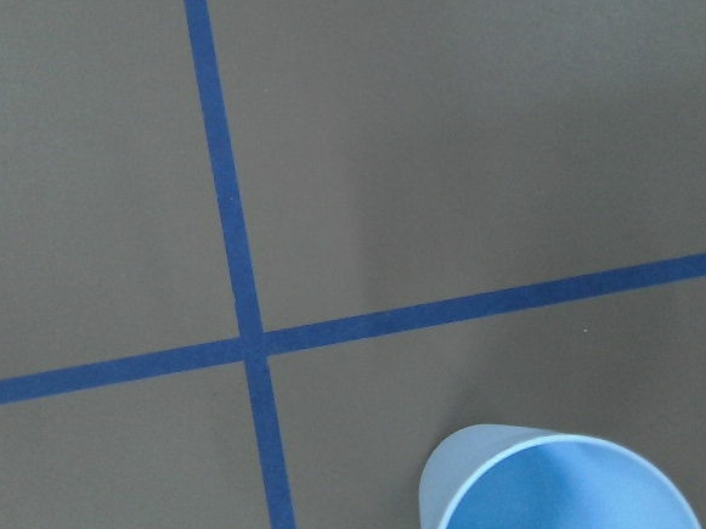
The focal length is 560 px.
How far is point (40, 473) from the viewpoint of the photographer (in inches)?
9.16

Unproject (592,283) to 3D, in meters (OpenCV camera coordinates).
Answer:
(0.105, 0.009, 0.251)

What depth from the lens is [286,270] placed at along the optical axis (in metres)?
0.245

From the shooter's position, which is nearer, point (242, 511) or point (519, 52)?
point (242, 511)

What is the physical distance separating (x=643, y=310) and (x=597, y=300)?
0.021 metres

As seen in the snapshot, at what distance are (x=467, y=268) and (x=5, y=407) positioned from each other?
20.6 cm

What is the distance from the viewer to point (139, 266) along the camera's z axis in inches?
9.52

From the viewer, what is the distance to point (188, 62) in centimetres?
25.1

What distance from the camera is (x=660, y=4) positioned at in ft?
0.865

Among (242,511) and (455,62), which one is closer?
(242,511)

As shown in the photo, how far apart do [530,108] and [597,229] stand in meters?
0.062

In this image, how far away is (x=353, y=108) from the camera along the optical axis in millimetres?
252

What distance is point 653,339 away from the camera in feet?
0.819

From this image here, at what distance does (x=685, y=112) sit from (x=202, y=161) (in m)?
0.220

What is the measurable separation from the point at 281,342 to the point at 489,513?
0.112 metres

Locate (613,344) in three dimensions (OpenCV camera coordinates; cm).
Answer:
(11.3, 3.5, 24.9)

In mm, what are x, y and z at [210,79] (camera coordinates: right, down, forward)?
(-64, -83, 250)

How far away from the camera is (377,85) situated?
25.4 cm

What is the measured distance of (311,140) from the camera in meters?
0.250

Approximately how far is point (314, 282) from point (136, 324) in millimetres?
78
